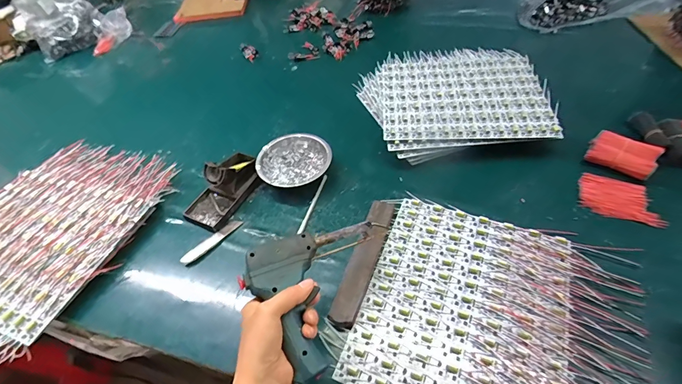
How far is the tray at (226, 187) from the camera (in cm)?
60.2
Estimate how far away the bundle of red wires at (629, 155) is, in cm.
57.3
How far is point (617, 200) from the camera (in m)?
0.55
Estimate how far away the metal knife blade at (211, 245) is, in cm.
56.3
